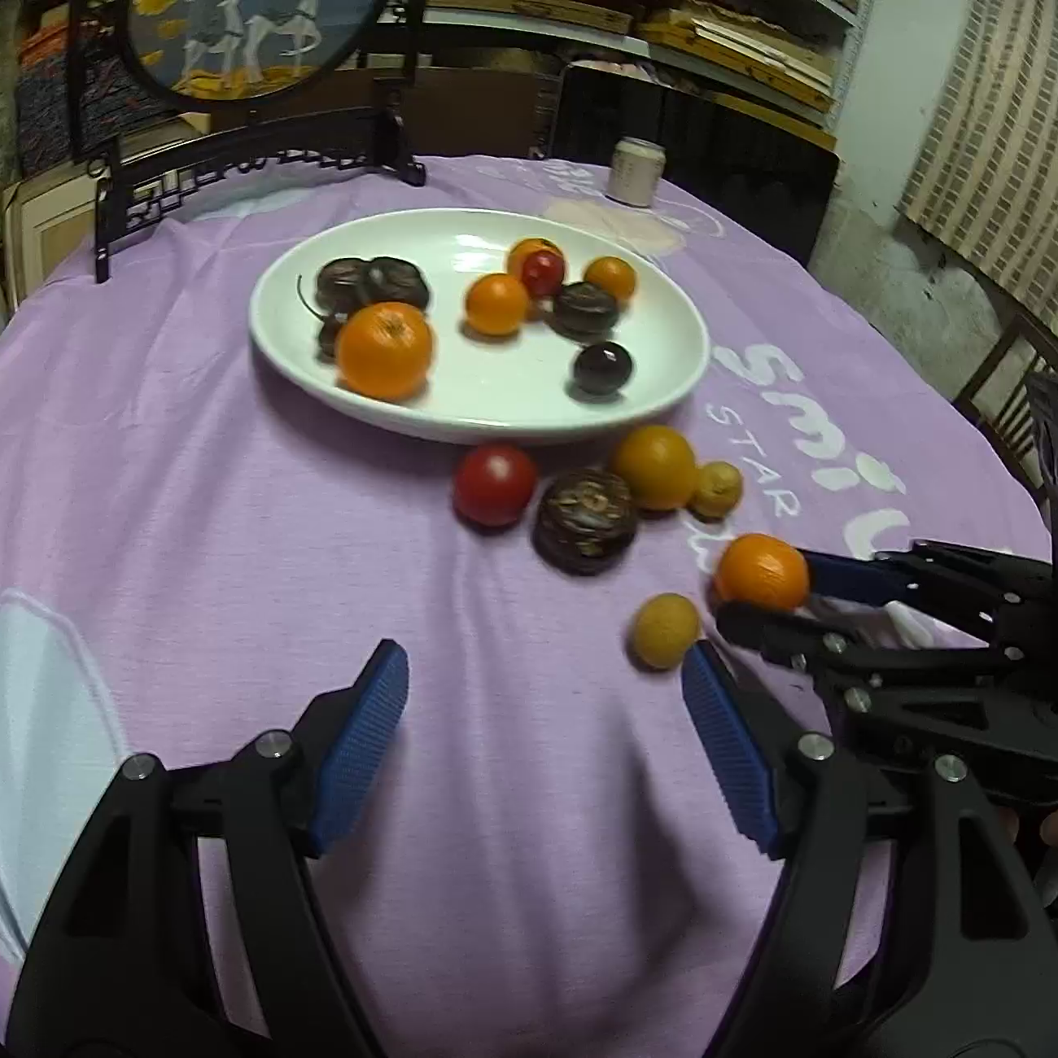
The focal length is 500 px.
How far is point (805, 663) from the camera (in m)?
0.14
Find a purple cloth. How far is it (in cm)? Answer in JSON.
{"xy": [544, 880], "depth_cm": 11.3}
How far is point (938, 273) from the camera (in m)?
1.01
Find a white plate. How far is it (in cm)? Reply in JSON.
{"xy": [486, 391], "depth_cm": 23.3}
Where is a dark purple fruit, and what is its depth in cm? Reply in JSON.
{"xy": [604, 365], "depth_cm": 22.5}
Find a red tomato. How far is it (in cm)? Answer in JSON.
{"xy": [495, 479], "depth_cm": 17.6}
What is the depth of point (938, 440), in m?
0.31
